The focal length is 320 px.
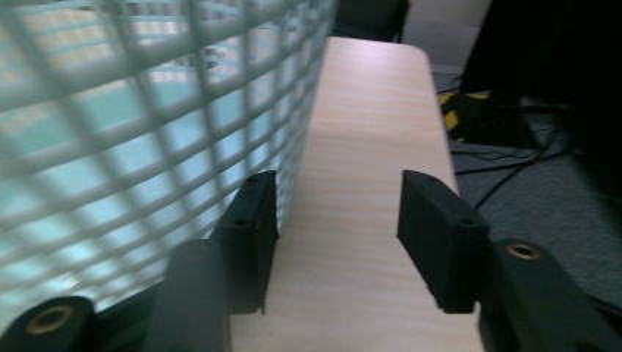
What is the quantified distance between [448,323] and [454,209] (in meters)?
0.138

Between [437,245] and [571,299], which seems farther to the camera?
[437,245]

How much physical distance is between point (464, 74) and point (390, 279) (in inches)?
48.10

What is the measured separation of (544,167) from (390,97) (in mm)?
1229

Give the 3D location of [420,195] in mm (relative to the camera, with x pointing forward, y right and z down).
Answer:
(84, 29, 5)

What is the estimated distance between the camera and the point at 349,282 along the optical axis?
193 millimetres

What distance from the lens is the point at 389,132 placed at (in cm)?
28.5

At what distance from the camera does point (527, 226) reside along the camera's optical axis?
3.452 feet

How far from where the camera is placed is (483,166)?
1222mm

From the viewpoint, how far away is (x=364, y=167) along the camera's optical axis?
25.5cm

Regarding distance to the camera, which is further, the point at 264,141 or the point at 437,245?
the point at 264,141

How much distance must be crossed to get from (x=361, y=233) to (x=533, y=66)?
46.05 inches

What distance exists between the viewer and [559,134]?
1.170m

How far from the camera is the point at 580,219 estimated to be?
1.077 m

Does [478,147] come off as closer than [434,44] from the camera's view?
Yes

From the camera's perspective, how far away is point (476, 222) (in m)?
0.069

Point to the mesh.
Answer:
[147,110]

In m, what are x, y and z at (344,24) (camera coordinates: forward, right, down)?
(0.951, 0.103, -0.457)
